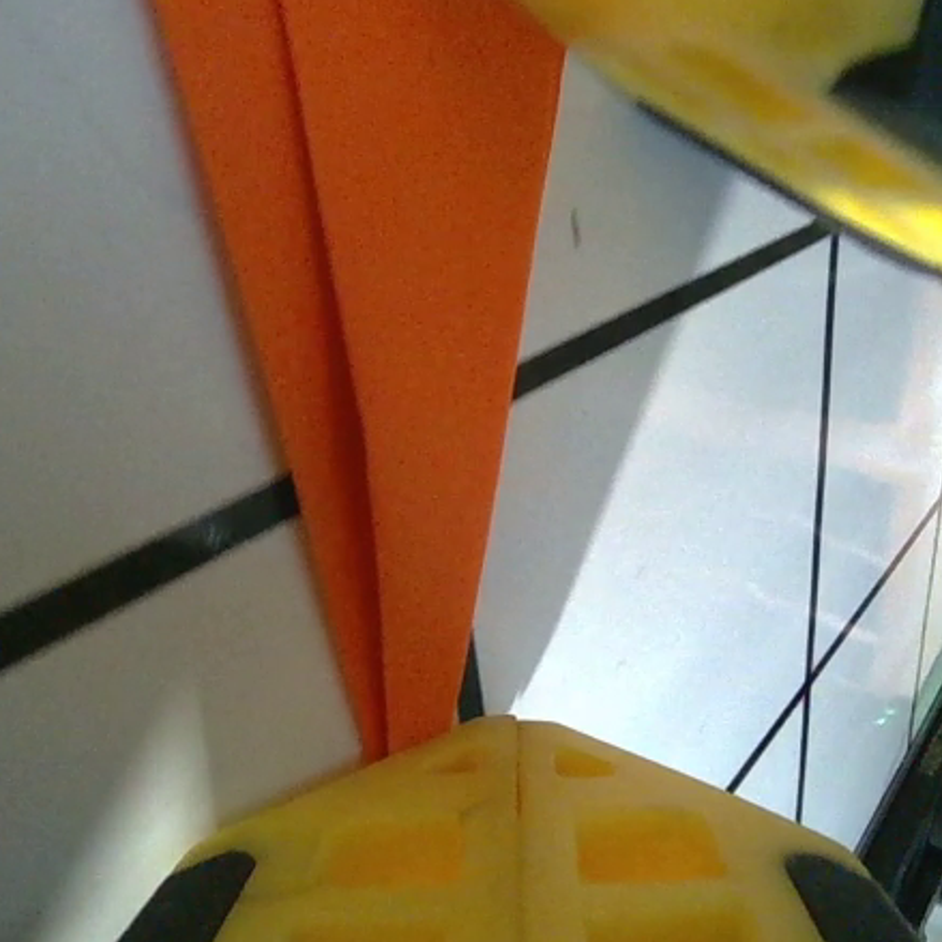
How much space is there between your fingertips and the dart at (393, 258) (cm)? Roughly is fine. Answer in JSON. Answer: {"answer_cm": 6}
